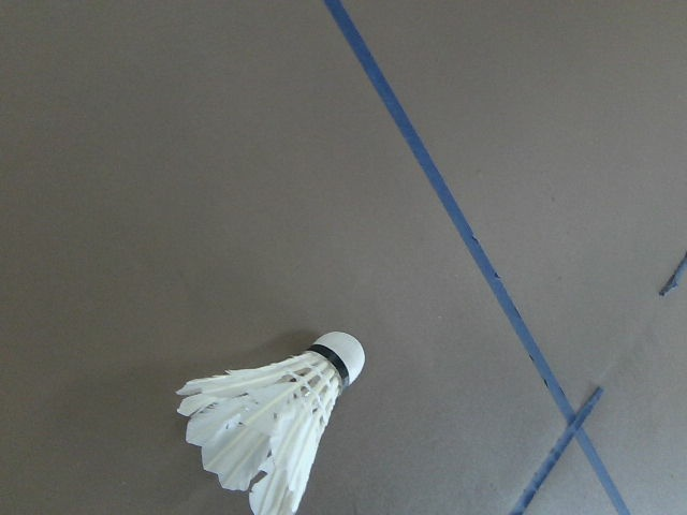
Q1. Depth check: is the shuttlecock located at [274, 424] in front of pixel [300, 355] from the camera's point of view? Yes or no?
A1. Yes.

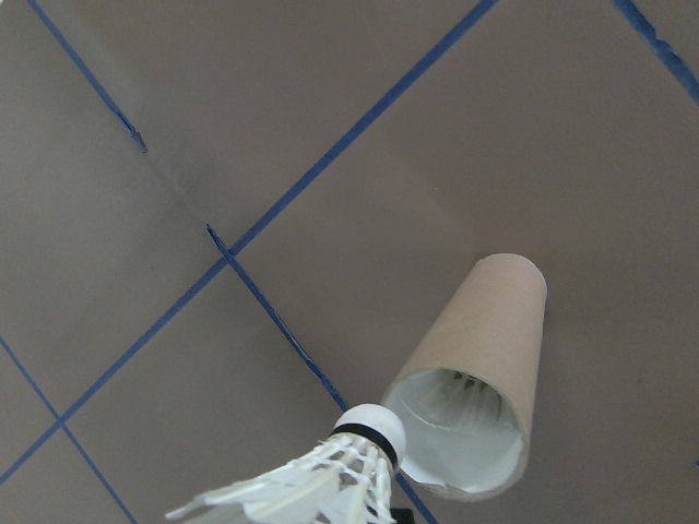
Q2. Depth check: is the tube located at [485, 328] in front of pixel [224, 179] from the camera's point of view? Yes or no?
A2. Yes.

